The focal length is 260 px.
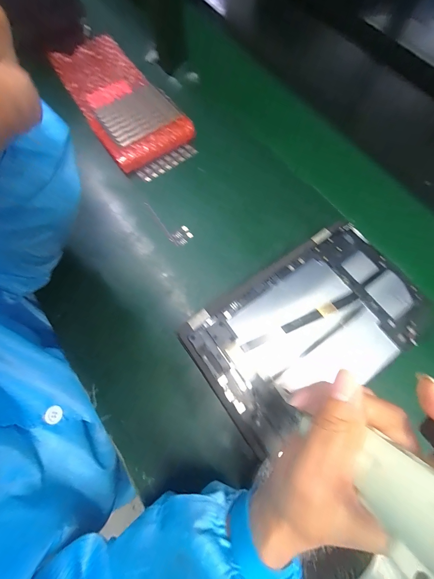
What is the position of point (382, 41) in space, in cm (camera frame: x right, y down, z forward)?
(31.3, -46.8, 49.3)

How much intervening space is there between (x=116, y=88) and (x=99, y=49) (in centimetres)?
10.7

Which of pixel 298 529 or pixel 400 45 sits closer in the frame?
pixel 298 529

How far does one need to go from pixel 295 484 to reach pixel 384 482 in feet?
0.123

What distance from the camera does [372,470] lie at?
114 millimetres

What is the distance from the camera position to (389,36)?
488 millimetres

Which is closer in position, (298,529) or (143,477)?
(298,529)

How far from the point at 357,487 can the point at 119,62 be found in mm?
637

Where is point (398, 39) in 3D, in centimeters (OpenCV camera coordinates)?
(33.4, -45.8, 48.0)

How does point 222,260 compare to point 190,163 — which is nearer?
point 222,260

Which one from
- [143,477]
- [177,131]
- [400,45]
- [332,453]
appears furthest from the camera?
[400,45]

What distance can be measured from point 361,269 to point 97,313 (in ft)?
1.056

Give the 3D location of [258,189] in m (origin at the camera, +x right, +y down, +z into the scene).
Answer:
(0.062, -0.149, 0.390)

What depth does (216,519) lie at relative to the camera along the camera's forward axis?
0.177 metres

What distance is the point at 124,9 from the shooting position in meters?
0.531

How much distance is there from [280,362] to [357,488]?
155 mm

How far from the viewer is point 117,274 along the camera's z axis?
1.120 feet

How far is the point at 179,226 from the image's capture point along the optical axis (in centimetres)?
35.3

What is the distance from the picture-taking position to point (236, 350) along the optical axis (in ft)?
0.899

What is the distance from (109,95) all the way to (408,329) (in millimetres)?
549

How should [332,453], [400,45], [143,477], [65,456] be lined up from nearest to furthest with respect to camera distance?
[332,453] < [143,477] < [65,456] < [400,45]

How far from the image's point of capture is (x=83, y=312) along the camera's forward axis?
1.065ft

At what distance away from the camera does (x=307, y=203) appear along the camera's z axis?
0.359 meters
